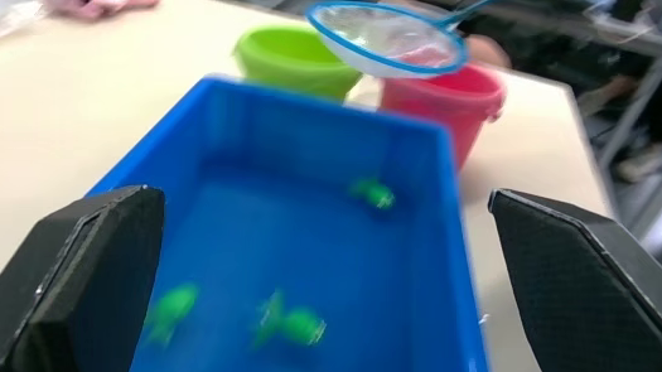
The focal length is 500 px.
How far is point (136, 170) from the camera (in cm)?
26.4
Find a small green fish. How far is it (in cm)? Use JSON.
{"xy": [370, 189], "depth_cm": 38.0}
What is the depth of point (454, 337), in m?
0.209
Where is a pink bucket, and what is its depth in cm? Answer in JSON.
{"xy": [462, 100], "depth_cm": 36.6}
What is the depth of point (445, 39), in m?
0.373
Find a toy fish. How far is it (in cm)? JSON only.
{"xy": [177, 303], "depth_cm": 26.6}
